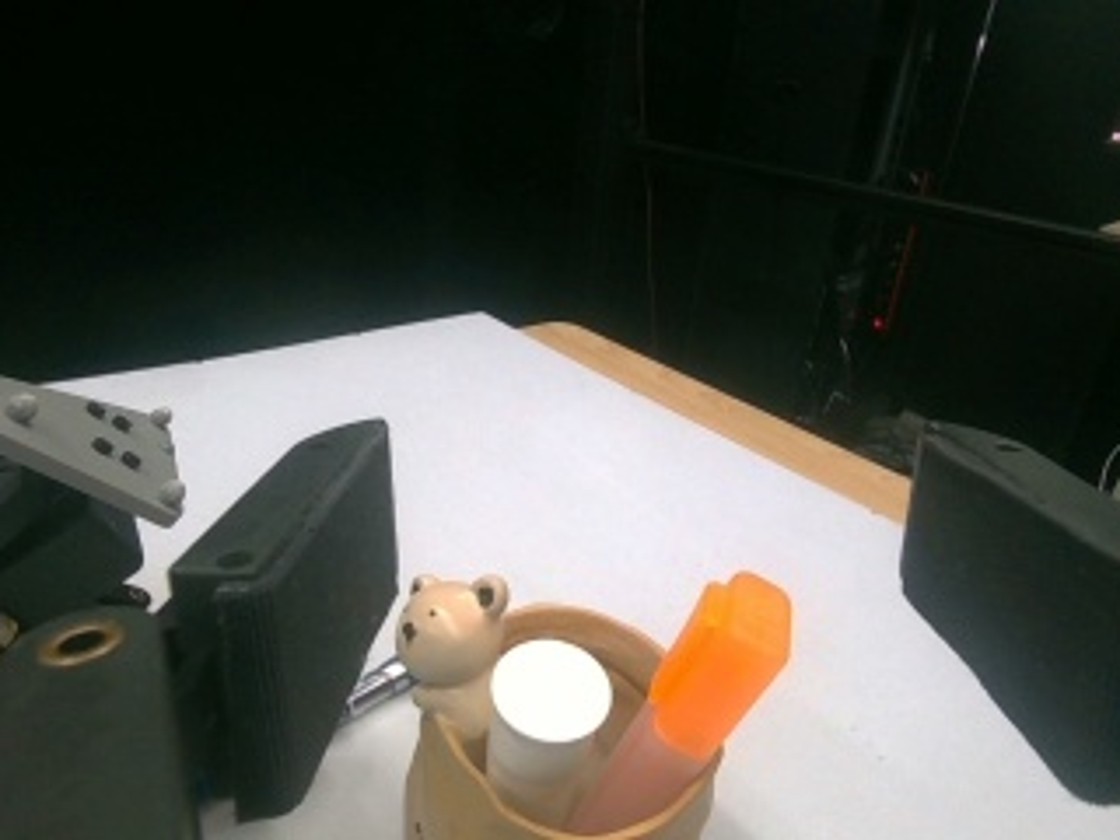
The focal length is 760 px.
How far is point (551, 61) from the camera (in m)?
1.33
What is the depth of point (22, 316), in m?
0.90
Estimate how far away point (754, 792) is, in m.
0.26
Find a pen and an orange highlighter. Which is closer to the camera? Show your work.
Pen: pixel (383, 684), depth ~ 28.3 cm
Orange highlighter: pixel (729, 656), depth ~ 15.8 cm
Depths: 15.8 < 28.3
Closer: orange highlighter
